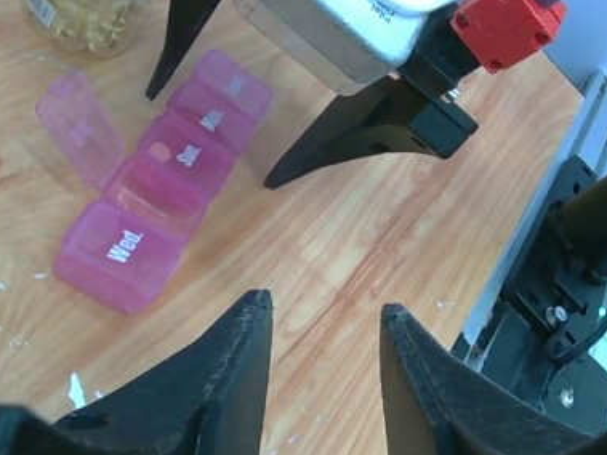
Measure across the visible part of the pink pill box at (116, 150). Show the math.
Physical size: about 7.7 cm
Edge pixels: (37, 104), (208, 205)
Size in the image = sqrt((208 - 37)^2 + (205 - 104)^2) = 199 px
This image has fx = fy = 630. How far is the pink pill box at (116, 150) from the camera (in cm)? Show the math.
Distance = focal length * physical size / size in the image = 630 * 7.7 / 199 = 24.4 cm
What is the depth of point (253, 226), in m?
0.303
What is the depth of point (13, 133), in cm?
25.4
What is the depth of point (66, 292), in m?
0.236
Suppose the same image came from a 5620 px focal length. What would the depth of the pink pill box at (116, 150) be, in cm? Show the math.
Distance = focal length * physical size / size in the image = 5620 * 7.7 / 199 = 217.5 cm
